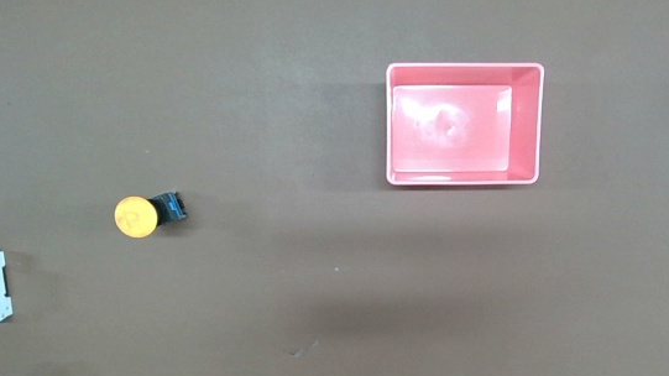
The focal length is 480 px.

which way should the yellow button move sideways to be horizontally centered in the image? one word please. Right
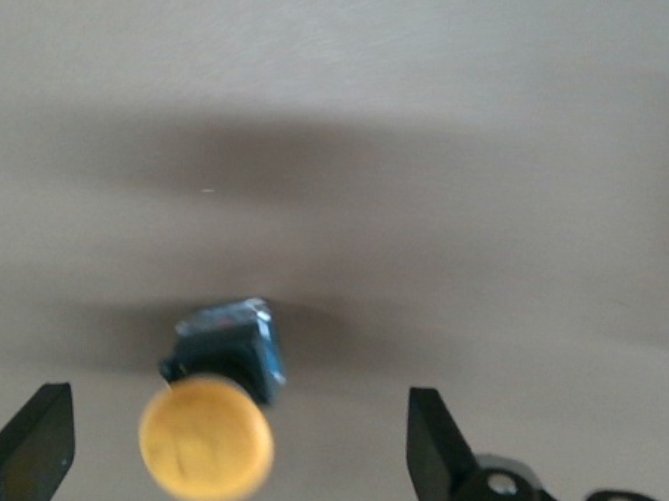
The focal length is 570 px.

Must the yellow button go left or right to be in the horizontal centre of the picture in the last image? Right
